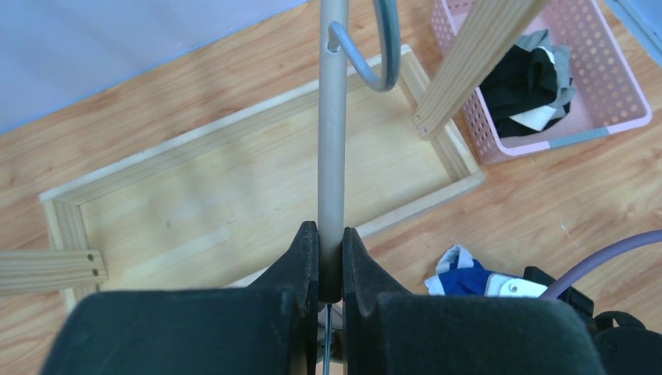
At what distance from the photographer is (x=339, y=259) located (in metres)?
0.127

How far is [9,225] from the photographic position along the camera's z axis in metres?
0.503

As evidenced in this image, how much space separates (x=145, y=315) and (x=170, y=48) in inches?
24.40

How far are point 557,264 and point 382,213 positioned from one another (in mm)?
254

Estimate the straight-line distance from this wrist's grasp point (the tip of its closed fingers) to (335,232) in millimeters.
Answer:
23

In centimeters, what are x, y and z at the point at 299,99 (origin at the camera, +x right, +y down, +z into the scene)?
(-5.5, -13.4, 49.6)

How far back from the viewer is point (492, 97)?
47.5 centimetres

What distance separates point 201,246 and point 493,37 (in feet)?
1.429

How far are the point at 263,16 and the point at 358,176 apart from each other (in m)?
0.326

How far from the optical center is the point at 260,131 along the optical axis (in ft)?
1.716

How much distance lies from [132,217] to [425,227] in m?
0.429

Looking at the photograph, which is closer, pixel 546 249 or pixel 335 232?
pixel 335 232

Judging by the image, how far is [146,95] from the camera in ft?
1.804

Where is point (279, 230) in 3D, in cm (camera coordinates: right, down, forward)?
(-8.3, 5.6, 48.5)

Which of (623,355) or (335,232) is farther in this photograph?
(623,355)

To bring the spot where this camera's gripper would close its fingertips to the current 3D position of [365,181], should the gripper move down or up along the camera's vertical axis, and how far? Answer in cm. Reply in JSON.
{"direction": "up", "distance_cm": 3.2}

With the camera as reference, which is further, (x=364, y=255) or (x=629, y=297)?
(x=629, y=297)

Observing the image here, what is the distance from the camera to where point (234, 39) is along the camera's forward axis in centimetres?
57.1

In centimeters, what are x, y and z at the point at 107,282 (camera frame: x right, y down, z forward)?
(-32.5, 12.9, 47.1)

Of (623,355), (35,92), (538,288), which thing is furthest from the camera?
(35,92)

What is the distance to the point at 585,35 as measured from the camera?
48.7 centimetres

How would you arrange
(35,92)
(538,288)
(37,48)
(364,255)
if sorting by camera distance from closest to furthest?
1. (364,255)
2. (538,288)
3. (37,48)
4. (35,92)

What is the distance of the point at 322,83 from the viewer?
0.117m

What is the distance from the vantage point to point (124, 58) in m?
0.520

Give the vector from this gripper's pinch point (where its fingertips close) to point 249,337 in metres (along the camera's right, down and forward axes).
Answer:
(-0.008, -0.004, -0.116)

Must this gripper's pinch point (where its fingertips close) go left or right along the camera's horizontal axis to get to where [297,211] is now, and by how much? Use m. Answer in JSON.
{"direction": "left", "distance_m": 0.056}

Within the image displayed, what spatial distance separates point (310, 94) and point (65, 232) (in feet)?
1.270
